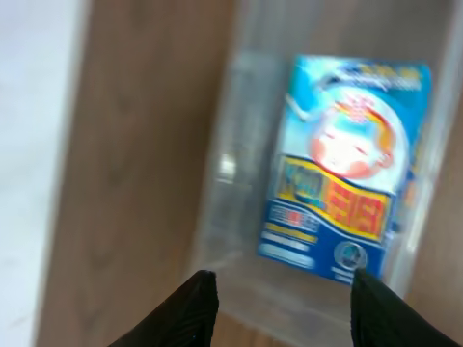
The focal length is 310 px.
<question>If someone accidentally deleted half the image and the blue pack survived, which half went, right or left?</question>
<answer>Left.</answer>
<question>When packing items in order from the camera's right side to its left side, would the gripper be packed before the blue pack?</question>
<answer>No.</answer>
